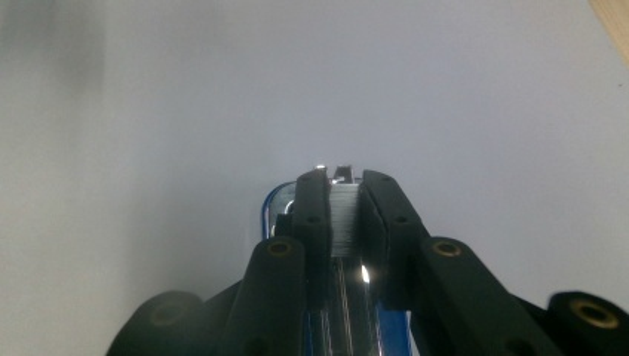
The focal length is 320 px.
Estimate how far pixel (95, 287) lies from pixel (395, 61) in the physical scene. 18.9 cm
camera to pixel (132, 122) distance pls 16.6 cm
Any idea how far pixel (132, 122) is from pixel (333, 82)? 10.9 cm
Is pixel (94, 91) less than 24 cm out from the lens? yep
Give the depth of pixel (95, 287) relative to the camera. 13.7 cm
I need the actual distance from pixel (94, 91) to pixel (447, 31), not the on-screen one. 20.8 cm
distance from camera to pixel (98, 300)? 13.5 cm
